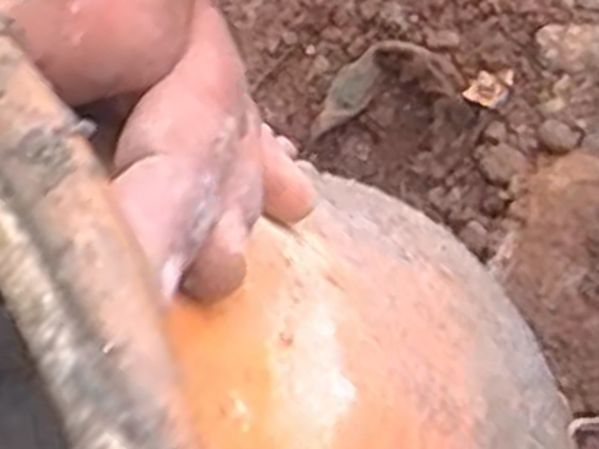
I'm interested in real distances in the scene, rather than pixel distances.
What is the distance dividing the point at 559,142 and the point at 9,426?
0.320 m

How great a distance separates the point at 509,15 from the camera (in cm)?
54.6

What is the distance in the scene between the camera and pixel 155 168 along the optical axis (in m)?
0.161

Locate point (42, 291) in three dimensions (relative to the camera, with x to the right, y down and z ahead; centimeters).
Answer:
(-3.4, 0.9, 14.3)

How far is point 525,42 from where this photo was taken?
1.765 ft

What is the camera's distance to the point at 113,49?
170 millimetres

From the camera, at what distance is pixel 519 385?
0.275 metres

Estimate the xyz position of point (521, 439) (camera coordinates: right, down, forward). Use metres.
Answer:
(0.056, 0.055, 0.264)

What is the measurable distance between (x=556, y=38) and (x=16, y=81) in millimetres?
415

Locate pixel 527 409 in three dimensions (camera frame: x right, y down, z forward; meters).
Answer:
(0.060, 0.049, 0.273)

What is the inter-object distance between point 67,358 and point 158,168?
36mm

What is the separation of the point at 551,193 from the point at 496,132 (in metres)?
0.060

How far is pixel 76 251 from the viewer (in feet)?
0.482

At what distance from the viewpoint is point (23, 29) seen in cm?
17.1

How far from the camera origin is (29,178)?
0.504ft

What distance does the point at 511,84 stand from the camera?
54.1 centimetres

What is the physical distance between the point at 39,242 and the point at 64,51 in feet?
0.121
